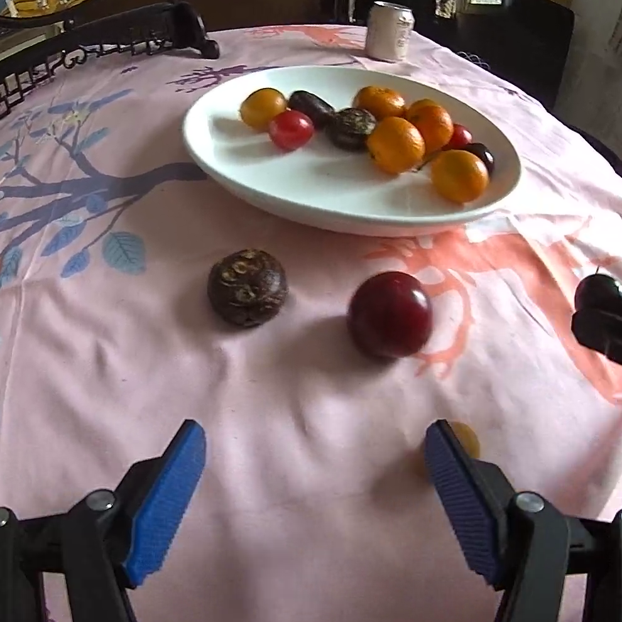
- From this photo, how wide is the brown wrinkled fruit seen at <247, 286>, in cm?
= 3.8
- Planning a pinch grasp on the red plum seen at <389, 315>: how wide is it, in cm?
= 3.8
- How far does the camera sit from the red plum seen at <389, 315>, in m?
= 0.160
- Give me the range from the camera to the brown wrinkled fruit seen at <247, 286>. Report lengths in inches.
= 6.9
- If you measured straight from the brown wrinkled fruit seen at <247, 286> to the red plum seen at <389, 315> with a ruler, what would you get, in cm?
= 6.5
